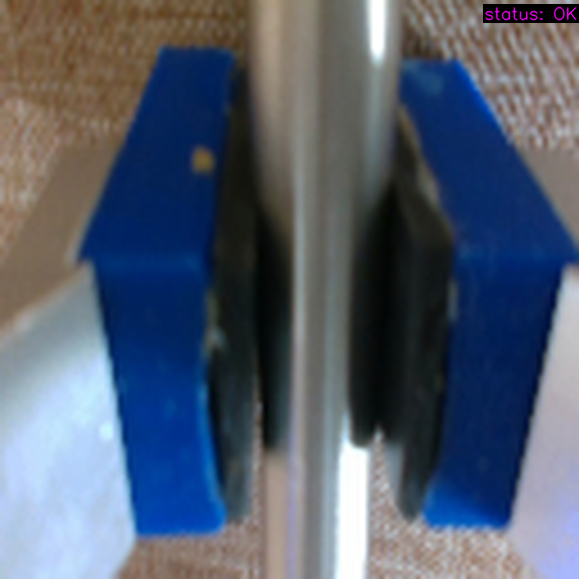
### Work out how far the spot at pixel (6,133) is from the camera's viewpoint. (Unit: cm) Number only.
13.6

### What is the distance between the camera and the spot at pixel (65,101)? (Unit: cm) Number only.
13.1

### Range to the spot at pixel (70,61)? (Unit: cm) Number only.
12.9

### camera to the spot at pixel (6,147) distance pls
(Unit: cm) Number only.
13.7

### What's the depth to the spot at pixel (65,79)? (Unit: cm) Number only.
13.0

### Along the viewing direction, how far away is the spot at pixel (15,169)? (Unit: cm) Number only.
13.8

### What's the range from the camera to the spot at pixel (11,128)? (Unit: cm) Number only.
13.6

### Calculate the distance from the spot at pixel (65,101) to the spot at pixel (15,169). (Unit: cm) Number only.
2.0

